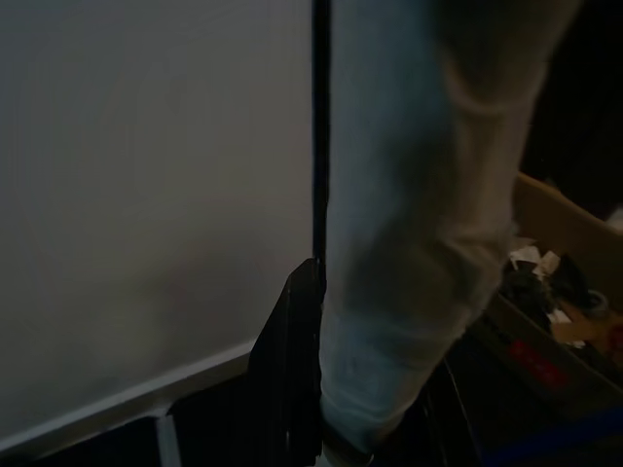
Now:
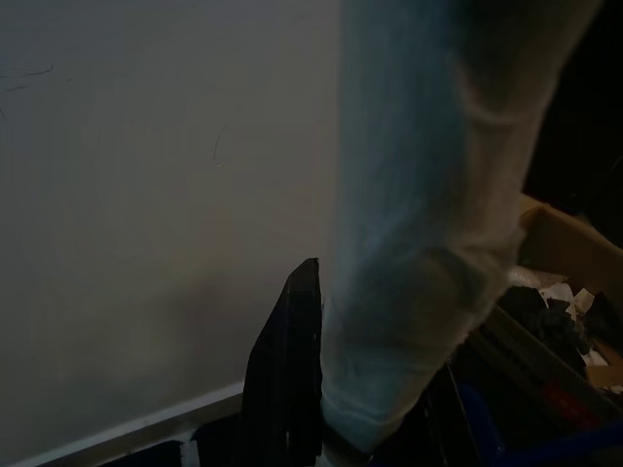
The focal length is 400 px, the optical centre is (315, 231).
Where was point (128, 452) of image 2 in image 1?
[103, 430]
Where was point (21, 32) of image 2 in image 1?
out of view
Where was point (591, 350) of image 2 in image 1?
[555, 309]
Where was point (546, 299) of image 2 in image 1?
[515, 261]
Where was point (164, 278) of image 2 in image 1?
[127, 248]
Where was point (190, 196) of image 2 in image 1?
[150, 157]
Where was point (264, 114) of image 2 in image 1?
[225, 66]
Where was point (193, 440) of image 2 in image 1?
[169, 414]
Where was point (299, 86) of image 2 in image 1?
[262, 35]
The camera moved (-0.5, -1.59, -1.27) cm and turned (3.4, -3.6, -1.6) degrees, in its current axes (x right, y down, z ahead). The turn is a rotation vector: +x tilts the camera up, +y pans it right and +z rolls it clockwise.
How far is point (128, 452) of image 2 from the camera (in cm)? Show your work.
Same point in image 1: (103, 430)
Lens distortion: small
Without the rotation = (103, 430) rotated by (-3.4, 3.6, 1.6) degrees = (123, 448)
Parallax in x = 123 - 128 = -5 px, too small to triangulate
Estimated depth ~ 80.3 cm
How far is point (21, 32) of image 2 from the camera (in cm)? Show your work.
Same point in image 1: out of view, so can't triangulate
Estimated depth ~ 28.2 cm
